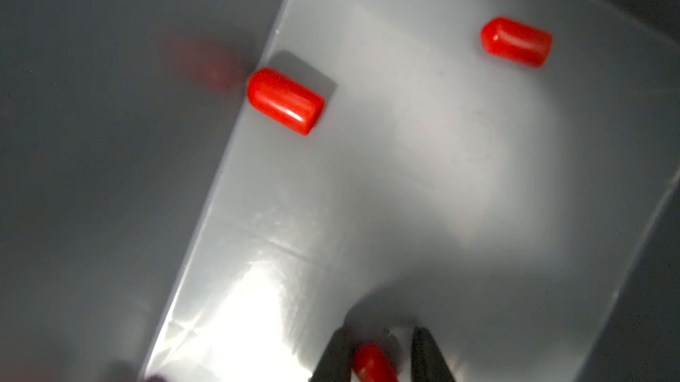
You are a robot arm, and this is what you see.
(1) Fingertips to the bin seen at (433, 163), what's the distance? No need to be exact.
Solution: 5cm
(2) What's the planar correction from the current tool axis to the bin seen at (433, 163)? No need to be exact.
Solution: right: 1cm / up: 5cm
